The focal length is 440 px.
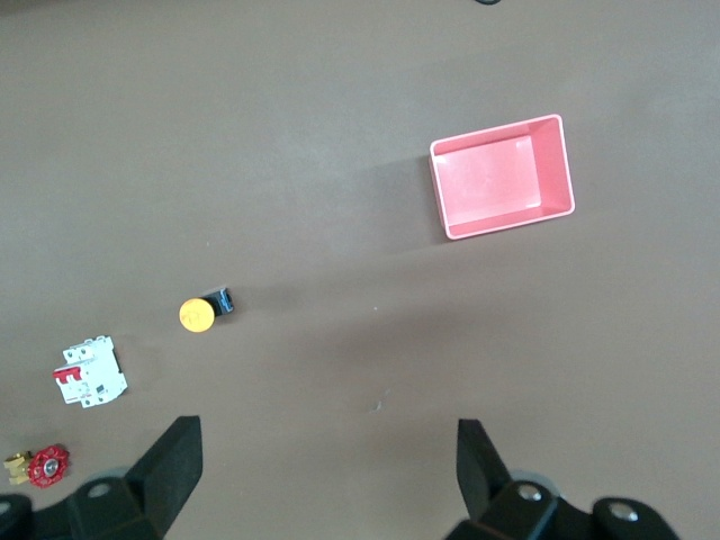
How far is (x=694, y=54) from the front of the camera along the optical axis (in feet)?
1.700

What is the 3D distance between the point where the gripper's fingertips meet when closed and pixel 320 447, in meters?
0.472

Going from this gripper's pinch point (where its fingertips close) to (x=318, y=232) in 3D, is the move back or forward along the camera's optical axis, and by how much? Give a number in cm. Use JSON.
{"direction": "forward", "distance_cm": 38.9}

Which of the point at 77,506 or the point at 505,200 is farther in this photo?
the point at 505,200

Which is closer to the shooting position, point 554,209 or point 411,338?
point 554,209

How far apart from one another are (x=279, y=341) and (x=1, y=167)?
41.2 centimetres

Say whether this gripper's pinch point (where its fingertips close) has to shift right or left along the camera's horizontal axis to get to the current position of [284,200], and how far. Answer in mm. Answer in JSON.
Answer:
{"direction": "left", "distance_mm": 88}

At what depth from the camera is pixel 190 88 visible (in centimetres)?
52.8

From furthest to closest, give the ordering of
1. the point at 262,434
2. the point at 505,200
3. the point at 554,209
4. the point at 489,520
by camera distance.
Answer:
the point at 262,434 > the point at 505,200 > the point at 554,209 > the point at 489,520

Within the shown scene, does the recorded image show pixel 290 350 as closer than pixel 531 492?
No

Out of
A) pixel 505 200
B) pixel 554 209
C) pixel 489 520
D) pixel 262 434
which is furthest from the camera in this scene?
pixel 262 434

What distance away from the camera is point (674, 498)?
605 millimetres

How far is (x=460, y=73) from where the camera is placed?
524 mm

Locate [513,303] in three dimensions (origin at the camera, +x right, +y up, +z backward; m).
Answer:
(0.196, -0.041, -0.565)

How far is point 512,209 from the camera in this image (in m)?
0.546

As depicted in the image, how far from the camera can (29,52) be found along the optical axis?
0.523m

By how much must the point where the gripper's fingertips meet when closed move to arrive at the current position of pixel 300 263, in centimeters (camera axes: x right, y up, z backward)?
(-6.9, 7.0, -39.6)

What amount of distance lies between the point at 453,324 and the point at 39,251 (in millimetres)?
546

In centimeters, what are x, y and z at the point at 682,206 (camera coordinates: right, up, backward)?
(40.4, 8.3, -54.5)

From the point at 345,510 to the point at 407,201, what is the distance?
1.434 ft

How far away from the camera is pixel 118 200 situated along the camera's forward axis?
1.801ft

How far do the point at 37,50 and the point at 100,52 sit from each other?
0.076 metres

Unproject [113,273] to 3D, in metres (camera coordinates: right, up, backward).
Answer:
(-0.325, -0.003, -0.563)

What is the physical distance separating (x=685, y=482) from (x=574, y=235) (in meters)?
0.387

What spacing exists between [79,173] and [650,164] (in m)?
0.717

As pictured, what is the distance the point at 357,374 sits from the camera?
0.581 meters

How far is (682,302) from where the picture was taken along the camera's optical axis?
0.563 m
